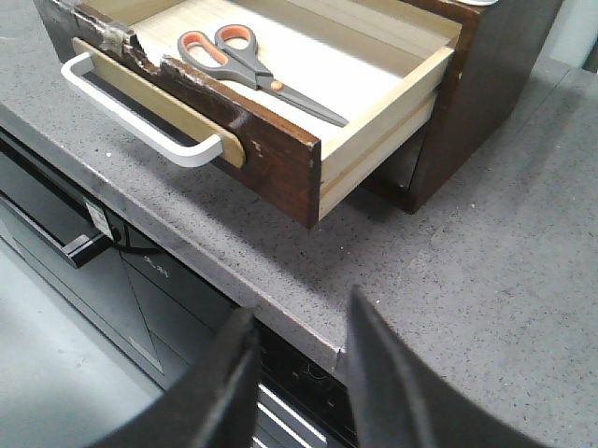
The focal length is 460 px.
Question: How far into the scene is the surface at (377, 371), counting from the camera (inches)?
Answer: around 3.2 inches

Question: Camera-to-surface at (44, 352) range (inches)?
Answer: around 49.6 inches

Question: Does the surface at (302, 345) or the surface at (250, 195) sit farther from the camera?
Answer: the surface at (250, 195)

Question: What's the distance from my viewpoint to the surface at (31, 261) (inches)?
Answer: around 53.3 inches

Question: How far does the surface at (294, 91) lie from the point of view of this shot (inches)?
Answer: around 15.7 inches

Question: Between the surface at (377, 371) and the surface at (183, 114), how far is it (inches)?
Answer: around 11.3 inches

